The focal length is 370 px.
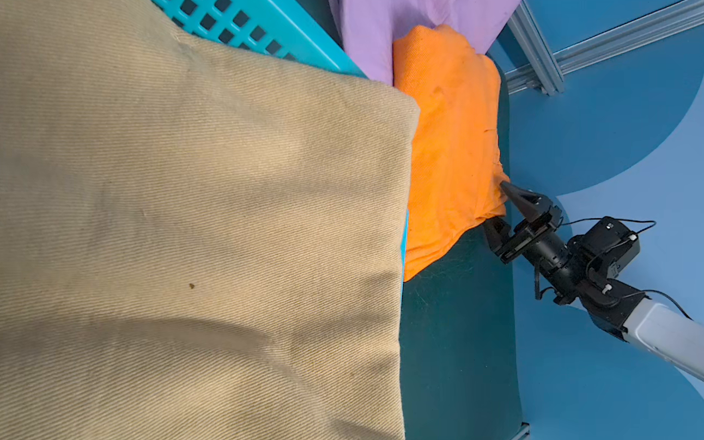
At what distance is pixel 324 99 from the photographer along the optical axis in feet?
0.71

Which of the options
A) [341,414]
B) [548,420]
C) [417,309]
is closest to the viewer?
[341,414]

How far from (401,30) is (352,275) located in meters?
0.32

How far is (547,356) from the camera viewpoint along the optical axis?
74.9 cm

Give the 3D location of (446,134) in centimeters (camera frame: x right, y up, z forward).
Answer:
(10.7, 8.9, 42.7)

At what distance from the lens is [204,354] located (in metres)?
0.15

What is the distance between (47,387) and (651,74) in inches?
37.27

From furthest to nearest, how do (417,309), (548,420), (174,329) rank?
(548,420)
(417,309)
(174,329)

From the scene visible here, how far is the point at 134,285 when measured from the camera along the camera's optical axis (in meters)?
0.15

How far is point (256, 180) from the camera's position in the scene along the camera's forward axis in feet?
0.65

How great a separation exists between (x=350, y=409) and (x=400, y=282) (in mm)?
77

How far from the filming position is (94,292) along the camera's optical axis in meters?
0.14

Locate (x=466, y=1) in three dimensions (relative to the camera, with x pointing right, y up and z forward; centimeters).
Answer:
(15.5, 27.3, 52.3)

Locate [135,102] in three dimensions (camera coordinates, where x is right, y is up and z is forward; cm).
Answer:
(-9.5, 4.8, 16.5)

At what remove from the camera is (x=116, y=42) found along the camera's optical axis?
0.524ft

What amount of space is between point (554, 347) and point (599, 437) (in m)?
0.17

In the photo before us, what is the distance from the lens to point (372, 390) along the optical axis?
0.20 metres

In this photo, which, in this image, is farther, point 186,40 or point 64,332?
point 186,40

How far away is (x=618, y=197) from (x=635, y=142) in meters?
0.10

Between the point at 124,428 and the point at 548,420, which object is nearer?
the point at 124,428

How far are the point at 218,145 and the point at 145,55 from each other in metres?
0.05

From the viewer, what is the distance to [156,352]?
0.471 feet

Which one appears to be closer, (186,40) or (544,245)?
(186,40)
